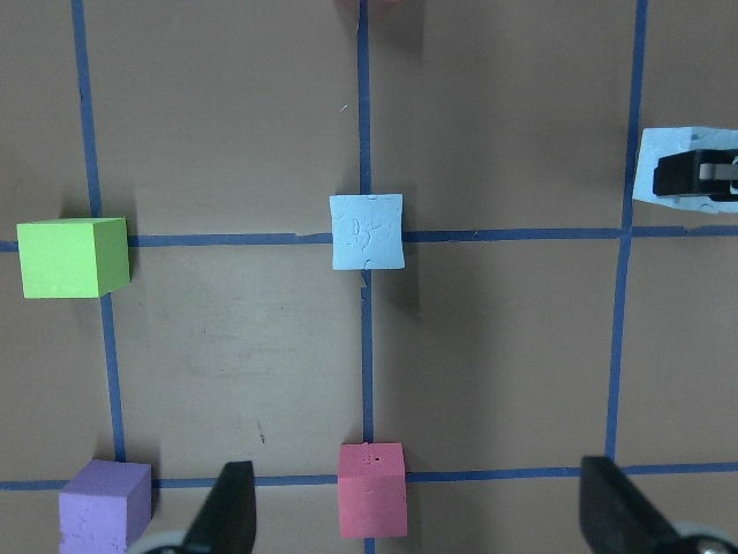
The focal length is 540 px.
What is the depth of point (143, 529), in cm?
52.1
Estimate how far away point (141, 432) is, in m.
0.532
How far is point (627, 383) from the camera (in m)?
0.537
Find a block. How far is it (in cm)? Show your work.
Position in the image: (73, 259)
Edge pixels: (71, 220), (76, 297)
Size in pixels = √((76 - 71)² + (297 - 220)²) = 77 px
Actual size ≈ 6.2 cm
Distance = focal length · actual size / size in pixels = 540 · 6.2 / 77 = 43.5 cm
